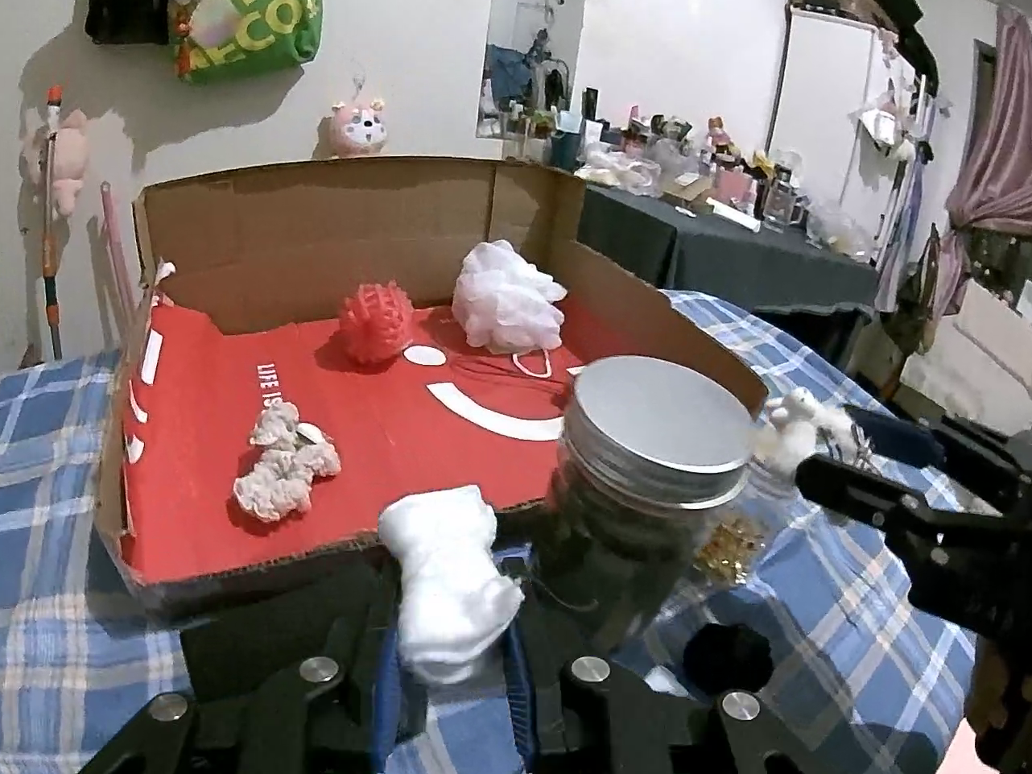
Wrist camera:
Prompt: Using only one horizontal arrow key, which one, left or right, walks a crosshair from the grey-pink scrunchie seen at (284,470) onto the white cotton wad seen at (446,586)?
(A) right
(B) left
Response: A

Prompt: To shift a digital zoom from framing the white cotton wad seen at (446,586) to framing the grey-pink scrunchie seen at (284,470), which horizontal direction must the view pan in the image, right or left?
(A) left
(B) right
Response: A

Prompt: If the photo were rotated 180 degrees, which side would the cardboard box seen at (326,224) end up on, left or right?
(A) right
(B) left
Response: A

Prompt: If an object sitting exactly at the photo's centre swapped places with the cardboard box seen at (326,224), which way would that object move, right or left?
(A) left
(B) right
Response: A

